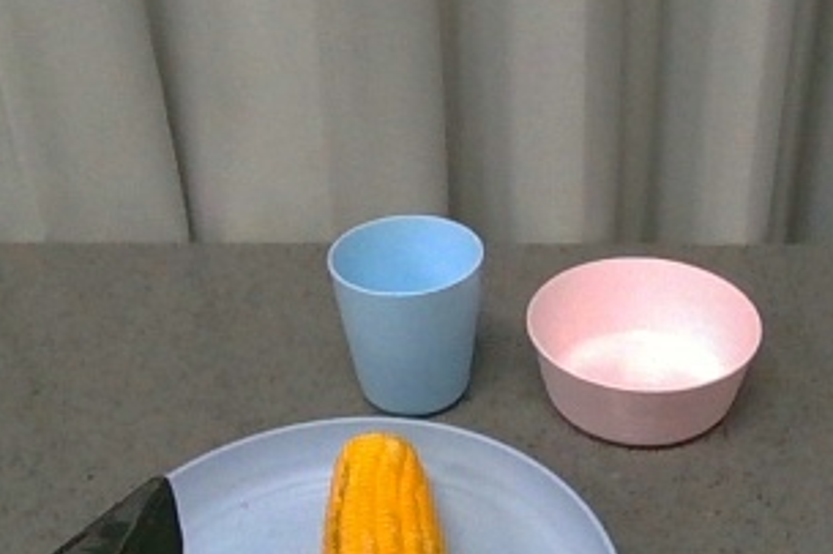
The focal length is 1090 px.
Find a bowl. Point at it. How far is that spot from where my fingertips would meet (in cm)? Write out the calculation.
Where the fingertips would meet: pixel (603, 506), depth ~ 10.0 cm
Bowl: pixel (645, 342), depth ~ 60.7 cm
Forward = object depth - fingertip depth = 60.7 - 10.0 = 50.7 cm
Right of the fingertips ~ 6.3 cm
Down from the fingertips ~ 2.2 cm
Distance = sqrt(forward**2 + right**2 + down**2) = sqrt(50.7**2 + 6.3**2 + 2.2**2) = 51.1 cm
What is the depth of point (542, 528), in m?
0.471
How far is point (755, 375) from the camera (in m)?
0.593
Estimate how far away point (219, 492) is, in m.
0.487
